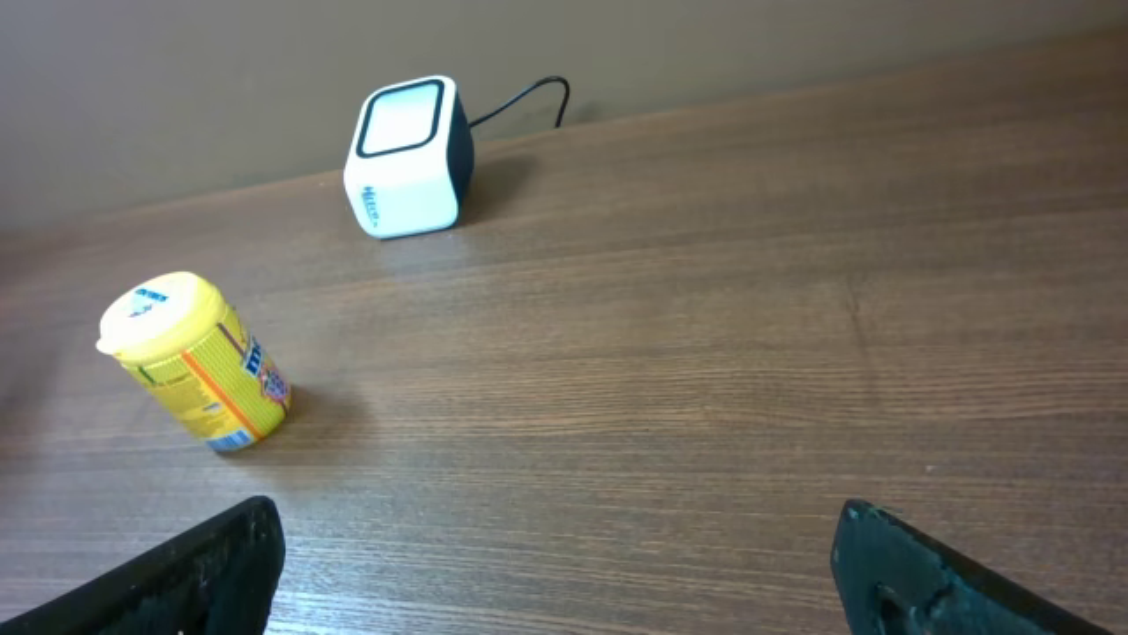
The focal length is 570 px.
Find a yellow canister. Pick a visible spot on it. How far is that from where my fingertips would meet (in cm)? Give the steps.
Where the fingertips would meet: at (557, 526), depth: about 9.5 cm
Yellow canister: at (182, 344), depth: about 27.6 cm
Forward = object depth - fingertip depth = 27.6 - 9.5 = 18.1 cm
Right of the fingertips: about -18.3 cm
Down from the fingertips: about -2.1 cm
Total distance = sqrt(forward^2 + right^2 + down^2) = sqrt(18.1^2 + (-18.3)^2 + (-2.1)^2) = 25.8 cm
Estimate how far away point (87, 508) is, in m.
0.318
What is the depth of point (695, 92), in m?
0.554
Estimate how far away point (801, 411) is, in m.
0.255
